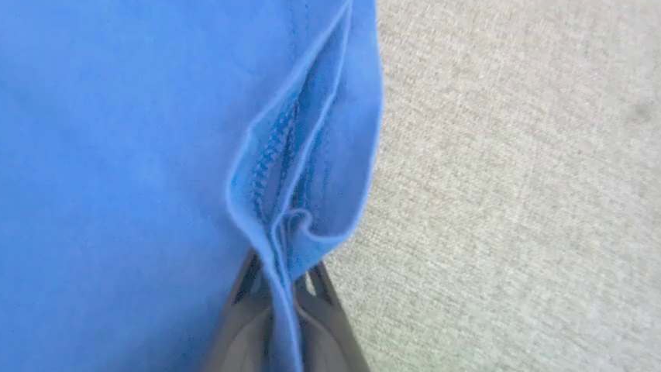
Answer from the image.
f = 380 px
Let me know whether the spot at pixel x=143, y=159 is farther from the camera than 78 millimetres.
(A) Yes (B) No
A
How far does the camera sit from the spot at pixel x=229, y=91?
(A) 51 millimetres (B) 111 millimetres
B
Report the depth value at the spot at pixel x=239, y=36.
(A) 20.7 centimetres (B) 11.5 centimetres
B
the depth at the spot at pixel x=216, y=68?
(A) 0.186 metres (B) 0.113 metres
B
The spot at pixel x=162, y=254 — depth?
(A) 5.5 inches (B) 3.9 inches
B
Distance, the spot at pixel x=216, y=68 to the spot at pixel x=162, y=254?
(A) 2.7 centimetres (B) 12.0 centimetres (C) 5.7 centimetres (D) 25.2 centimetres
C
